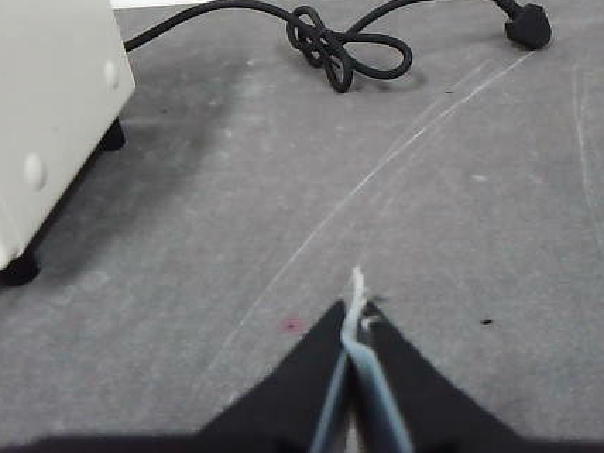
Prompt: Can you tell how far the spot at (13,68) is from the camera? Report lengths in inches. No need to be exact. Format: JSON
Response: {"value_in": 13}

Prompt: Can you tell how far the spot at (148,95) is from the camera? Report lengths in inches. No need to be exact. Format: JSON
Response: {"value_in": 21}

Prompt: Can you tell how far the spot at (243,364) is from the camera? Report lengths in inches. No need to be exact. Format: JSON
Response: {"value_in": 11}

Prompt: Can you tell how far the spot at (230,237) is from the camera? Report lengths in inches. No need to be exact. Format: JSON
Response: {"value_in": 14}

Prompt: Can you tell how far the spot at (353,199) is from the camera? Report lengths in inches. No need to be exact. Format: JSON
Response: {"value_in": 15}

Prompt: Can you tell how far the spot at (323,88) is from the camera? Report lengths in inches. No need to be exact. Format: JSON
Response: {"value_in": 20}

